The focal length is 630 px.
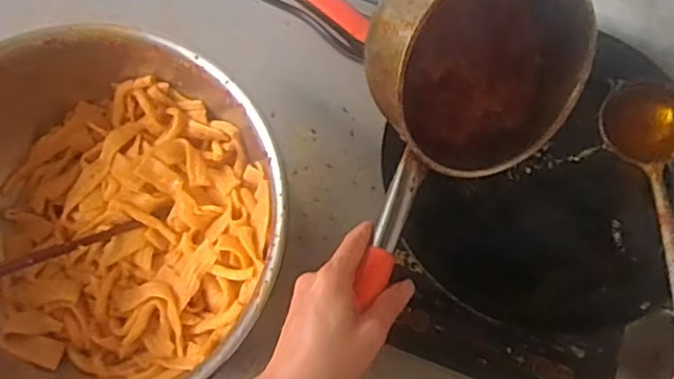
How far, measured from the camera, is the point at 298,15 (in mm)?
823

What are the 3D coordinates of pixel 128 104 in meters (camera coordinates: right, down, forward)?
(-0.236, -0.098, 0.723)

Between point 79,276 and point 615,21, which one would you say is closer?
point 615,21

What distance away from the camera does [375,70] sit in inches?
18.50

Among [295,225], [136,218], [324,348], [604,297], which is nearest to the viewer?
[324,348]

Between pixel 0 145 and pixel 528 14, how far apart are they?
0.57m

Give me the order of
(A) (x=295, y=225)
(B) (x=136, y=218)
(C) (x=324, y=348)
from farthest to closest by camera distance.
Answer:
(A) (x=295, y=225) > (B) (x=136, y=218) > (C) (x=324, y=348)

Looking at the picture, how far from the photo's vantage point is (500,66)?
1.716 ft

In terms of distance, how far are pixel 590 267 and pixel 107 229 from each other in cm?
51.2

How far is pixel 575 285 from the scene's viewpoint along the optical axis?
0.63 m

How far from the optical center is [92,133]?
29.51 inches

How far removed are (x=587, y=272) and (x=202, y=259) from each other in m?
0.39

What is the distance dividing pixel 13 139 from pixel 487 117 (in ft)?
1.70

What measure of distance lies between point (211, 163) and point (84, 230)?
158 millimetres

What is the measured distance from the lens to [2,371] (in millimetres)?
659

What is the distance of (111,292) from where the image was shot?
2.323ft

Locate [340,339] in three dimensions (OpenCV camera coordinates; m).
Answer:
(0.002, 0.094, 0.399)

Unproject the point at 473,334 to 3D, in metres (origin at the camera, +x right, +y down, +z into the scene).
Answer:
(0.141, 0.149, 0.651)

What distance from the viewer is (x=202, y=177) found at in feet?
2.30

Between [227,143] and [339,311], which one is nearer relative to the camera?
[339,311]

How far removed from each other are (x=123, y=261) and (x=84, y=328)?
3.33 inches

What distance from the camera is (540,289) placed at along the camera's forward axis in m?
0.64
